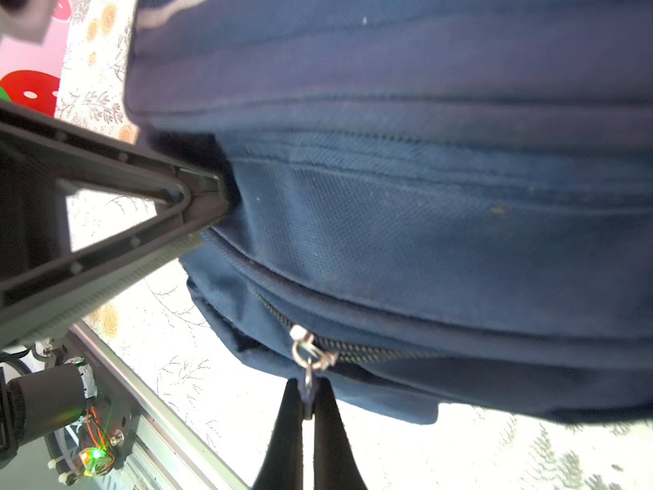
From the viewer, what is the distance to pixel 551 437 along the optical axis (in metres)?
0.145

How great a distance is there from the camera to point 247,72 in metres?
0.071

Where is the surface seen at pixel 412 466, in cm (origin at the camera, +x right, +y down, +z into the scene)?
(5.1, 12.5, 17.2)

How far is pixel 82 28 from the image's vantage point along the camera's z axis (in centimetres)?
36.2

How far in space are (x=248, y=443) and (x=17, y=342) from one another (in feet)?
0.630

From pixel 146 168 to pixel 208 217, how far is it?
25mm

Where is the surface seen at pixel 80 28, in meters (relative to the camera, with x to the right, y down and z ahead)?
(-0.353, -0.290, 0.365)

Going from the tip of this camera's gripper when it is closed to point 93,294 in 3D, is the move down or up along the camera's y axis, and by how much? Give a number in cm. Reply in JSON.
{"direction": "up", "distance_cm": 3.4}

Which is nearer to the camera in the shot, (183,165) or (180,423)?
(183,165)

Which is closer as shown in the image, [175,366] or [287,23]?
[287,23]

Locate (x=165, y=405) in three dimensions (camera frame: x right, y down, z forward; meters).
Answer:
(-0.163, 0.151, 0.269)

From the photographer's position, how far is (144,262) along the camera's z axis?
0.283 ft

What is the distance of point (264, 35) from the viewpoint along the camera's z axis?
0.071m

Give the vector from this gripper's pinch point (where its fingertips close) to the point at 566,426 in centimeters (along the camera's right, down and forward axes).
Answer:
(12.3, 3.4, 4.8)

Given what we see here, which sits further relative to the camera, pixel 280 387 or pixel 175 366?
pixel 175 366

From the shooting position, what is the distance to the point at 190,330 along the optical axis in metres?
0.256

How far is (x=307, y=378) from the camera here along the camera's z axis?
0.287ft

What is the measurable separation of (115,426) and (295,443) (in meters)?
0.338

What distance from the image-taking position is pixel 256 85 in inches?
2.67

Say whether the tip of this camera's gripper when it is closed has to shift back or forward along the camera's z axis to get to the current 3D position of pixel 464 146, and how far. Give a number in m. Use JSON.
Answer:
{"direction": "back", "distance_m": 0.042}

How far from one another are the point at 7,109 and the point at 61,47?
57.1cm

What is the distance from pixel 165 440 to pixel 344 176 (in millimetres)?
327

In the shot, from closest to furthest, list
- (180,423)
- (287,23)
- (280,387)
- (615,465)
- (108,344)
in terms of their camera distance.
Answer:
(287,23)
(615,465)
(280,387)
(180,423)
(108,344)

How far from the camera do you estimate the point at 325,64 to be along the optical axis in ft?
0.197

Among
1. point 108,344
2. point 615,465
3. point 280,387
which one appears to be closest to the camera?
point 615,465

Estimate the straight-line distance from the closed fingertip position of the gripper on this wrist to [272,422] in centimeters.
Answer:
14.8
